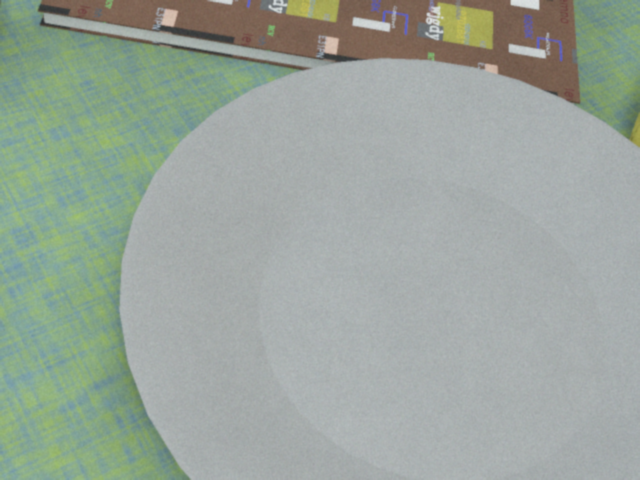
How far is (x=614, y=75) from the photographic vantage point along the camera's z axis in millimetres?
468

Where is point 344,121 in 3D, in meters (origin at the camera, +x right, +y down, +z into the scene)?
(0.010, -0.050, 0.409)

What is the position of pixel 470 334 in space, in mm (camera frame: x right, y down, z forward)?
(57, 36, 367)

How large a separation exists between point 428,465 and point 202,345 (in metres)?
0.089

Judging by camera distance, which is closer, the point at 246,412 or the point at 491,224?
the point at 246,412

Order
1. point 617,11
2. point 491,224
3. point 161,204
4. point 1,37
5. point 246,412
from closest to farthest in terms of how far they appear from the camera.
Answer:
point 246,412
point 161,204
point 491,224
point 1,37
point 617,11

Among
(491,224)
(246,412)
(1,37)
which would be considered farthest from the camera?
(1,37)

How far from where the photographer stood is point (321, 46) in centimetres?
44.1

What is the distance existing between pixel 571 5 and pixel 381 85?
0.128 m

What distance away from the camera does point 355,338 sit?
360 millimetres

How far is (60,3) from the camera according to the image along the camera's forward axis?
436 mm

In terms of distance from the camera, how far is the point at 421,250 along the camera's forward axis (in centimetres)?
38.7

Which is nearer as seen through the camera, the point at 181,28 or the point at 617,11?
the point at 181,28

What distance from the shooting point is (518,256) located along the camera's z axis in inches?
15.41

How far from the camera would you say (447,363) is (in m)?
0.358

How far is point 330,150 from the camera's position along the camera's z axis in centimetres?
40.4

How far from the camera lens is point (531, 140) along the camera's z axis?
0.414 meters

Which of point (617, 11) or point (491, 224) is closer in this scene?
point (491, 224)

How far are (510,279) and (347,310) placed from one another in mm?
69

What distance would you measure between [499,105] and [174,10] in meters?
0.154

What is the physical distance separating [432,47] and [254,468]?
226 mm

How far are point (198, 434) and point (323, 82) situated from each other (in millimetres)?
167

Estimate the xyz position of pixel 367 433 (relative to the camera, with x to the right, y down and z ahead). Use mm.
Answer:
(17, 68, 338)
